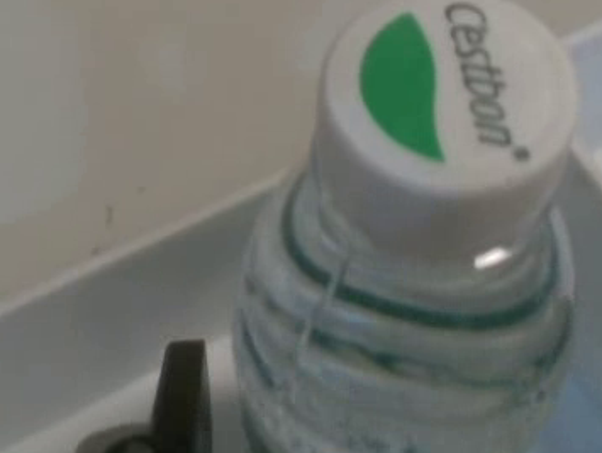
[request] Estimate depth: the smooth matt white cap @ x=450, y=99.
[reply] ~5.0 in
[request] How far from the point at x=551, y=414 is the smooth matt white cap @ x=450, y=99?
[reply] ~7.6 in
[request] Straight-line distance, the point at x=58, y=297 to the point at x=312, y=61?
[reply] ~6.0 in
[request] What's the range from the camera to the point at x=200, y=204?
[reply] ~13.0 in
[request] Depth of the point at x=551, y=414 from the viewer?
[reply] ~11.8 in
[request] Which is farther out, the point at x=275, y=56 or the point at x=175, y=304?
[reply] The point at x=275, y=56
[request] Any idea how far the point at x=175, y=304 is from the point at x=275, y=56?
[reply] ~4.7 in
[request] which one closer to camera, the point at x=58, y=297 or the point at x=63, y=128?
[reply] The point at x=58, y=297
